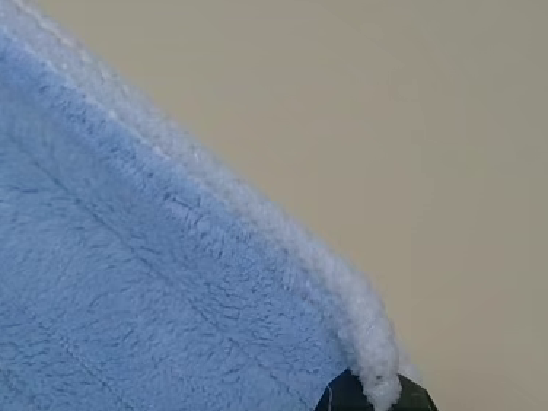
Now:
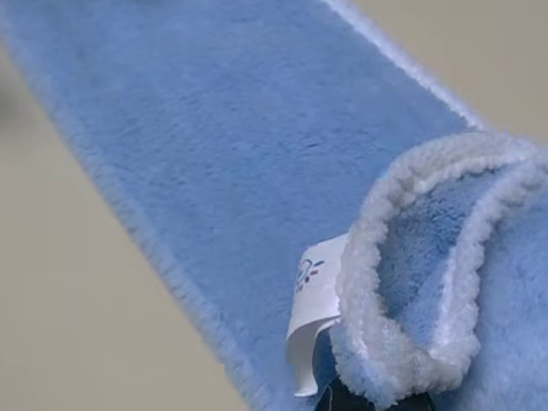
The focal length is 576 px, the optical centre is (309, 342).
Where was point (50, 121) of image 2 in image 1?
out of view
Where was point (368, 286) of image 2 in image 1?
moved
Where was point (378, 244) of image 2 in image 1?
moved
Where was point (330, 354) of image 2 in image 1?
moved
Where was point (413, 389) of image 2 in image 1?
moved
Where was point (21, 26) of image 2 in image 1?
out of view
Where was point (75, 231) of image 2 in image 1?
out of view
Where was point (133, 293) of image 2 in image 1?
out of view
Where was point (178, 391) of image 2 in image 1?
out of view
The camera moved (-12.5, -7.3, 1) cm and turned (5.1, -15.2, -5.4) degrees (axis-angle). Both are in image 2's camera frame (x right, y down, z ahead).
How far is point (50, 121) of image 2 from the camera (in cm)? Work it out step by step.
Match in image 1: out of view, so can't triangulate
Depth: about 21.1 cm
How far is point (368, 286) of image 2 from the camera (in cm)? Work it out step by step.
Match in image 1: it moved, so can't triangulate
Depth: about 11.9 cm
